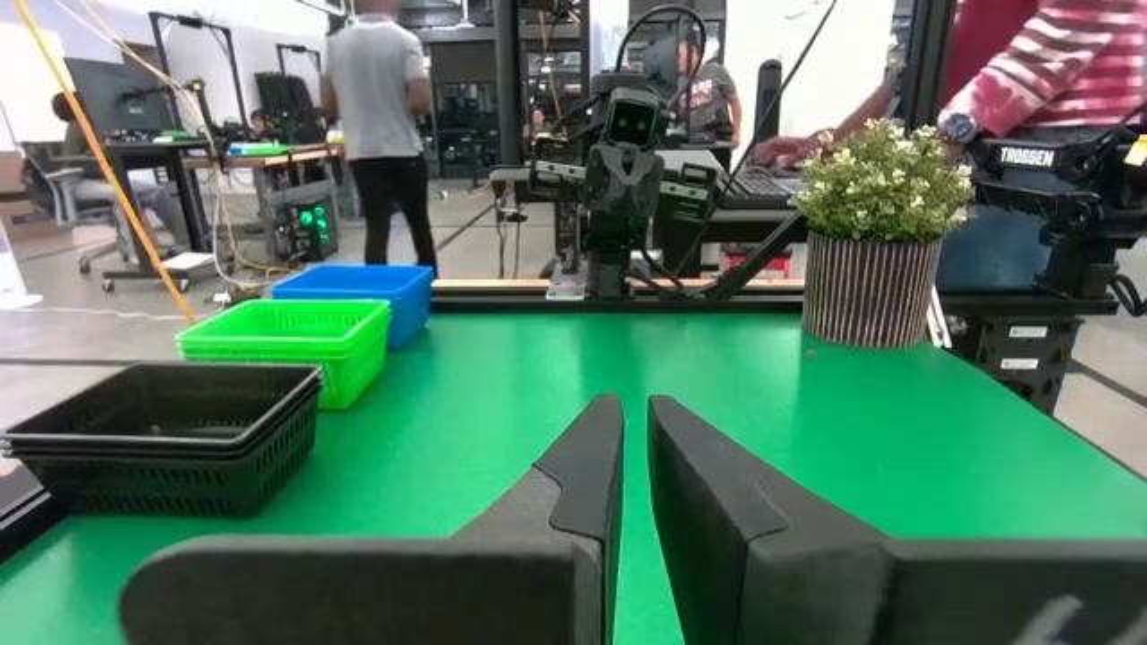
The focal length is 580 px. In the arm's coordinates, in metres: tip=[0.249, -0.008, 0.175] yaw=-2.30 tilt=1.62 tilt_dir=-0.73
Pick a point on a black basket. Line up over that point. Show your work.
Black basket: at (101, 481)
Spot straight below the gripper: below the picture
Offset right in the picture: about -0.315 m
Offset up in the picture: about 0.221 m
Picture right, in the arm's axes = (cos(yaw), sin(yaw)) = (cos(-2.30), sin(-2.30)) = (-0.666, -0.746)
Picture up, in the arm's axes = (-sin(yaw), cos(yaw)) = (0.746, -0.666)
Move = offset right * picture right + offset up * picture up = -0.315 * (-0.666, -0.746) + 0.221 * (0.746, -0.666) = (0.375, 0.088) m
New position = tip + move = (0.249, -0.008) + (0.375, 0.088) = (0.624, 0.080) m
Distance to move = sqrt(0.375^2 + 0.088^2) = 0.385 m
Lined up to begin with (within 0.02 m)? 0.385 >= 0.02, so no
